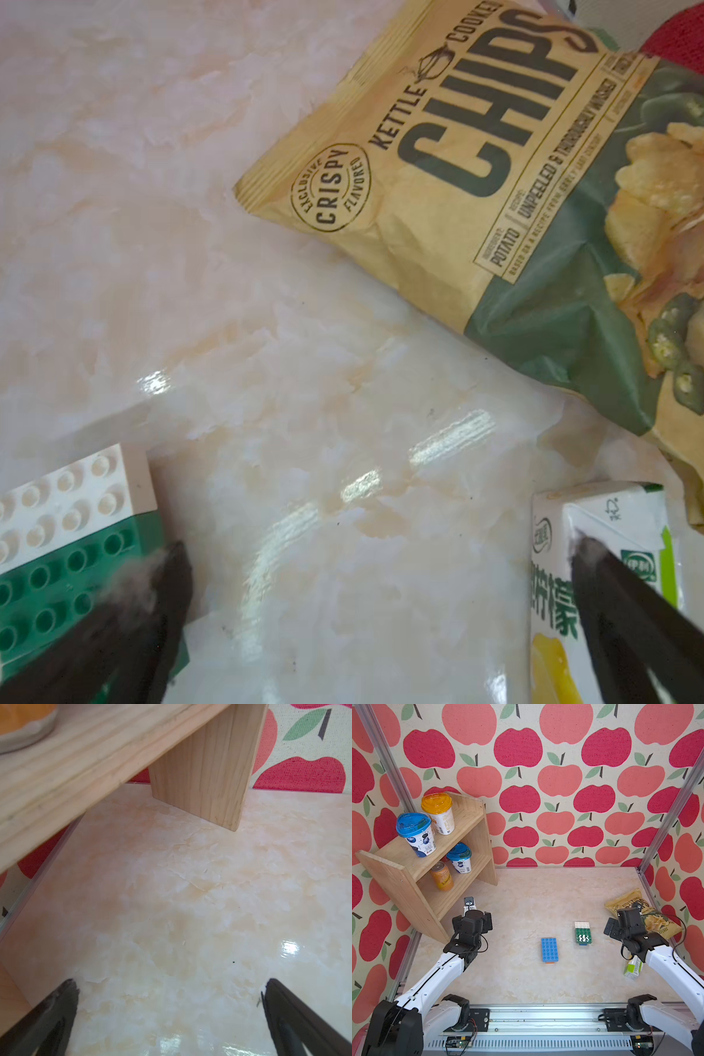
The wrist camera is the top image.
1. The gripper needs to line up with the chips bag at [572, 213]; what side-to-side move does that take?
right by 83mm
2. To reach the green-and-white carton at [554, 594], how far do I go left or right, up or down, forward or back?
right by 75mm, down by 69mm, forward by 41mm
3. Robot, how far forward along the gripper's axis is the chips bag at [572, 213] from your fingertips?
109mm
